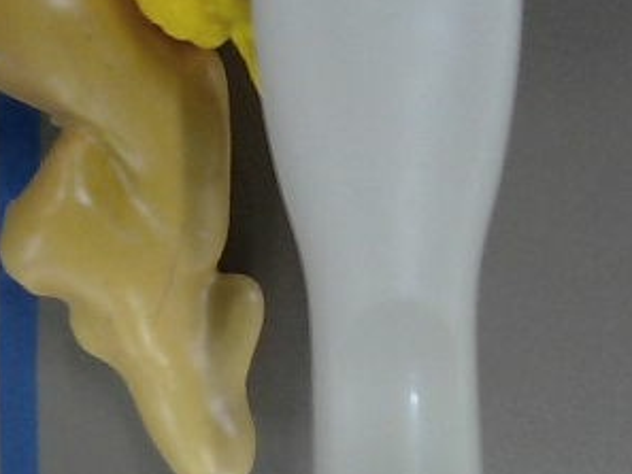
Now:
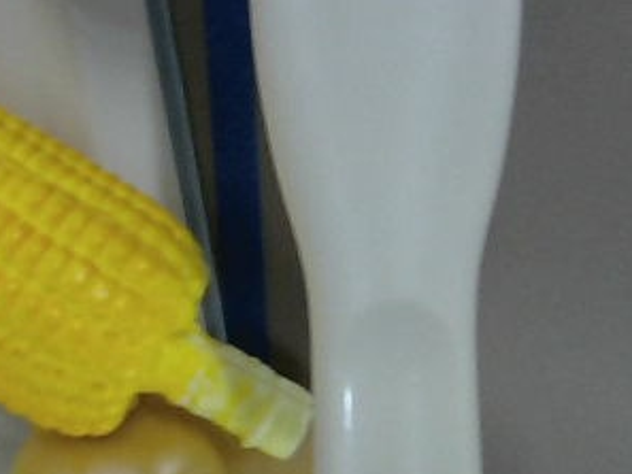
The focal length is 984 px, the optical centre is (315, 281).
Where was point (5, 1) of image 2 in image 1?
out of view
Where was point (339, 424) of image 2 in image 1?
moved
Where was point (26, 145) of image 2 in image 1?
out of view
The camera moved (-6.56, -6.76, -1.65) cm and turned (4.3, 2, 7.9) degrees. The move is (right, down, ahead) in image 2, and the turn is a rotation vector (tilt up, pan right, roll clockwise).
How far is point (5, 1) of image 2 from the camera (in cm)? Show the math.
Match in image 1: out of view, so can't triangulate
Depth by eye ~ 21.1 cm
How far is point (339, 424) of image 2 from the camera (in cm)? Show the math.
Match in image 1: it moved, so can't triangulate
Depth by eye ~ 12.4 cm
